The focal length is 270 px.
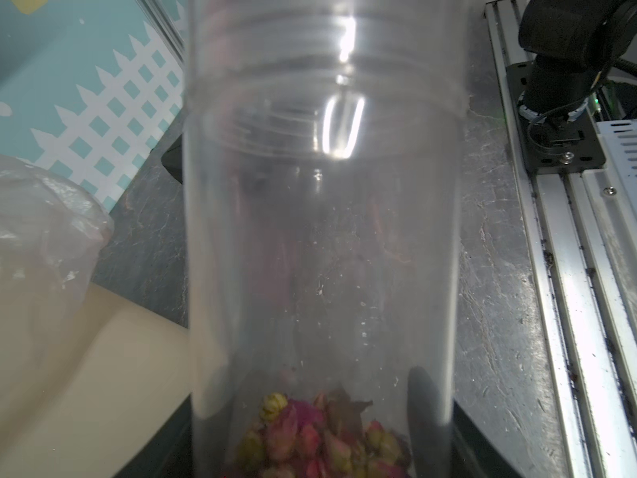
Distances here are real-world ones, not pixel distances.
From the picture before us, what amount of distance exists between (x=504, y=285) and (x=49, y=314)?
342mm

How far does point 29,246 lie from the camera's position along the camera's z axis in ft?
0.433

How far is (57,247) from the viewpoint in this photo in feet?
0.465

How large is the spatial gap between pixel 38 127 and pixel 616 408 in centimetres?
83.9

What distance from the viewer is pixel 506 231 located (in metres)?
0.289

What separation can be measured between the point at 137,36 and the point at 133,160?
0.280m

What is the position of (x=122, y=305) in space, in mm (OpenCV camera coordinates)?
(-158, 50, 217)

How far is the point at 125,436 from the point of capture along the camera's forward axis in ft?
0.667

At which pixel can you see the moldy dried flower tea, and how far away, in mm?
(318, 435), 63 mm

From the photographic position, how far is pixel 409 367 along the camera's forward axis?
0.188 m

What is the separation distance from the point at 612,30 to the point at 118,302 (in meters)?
0.475

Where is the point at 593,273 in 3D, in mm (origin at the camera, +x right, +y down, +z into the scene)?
(257, 30, 250)

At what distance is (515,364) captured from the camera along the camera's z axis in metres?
0.232

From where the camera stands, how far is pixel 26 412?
147 mm

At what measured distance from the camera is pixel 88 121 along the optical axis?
0.547 m

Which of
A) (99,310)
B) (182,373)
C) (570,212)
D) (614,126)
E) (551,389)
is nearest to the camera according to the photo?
(99,310)

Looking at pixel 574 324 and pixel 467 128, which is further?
pixel 467 128

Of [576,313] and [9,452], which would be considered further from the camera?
[576,313]
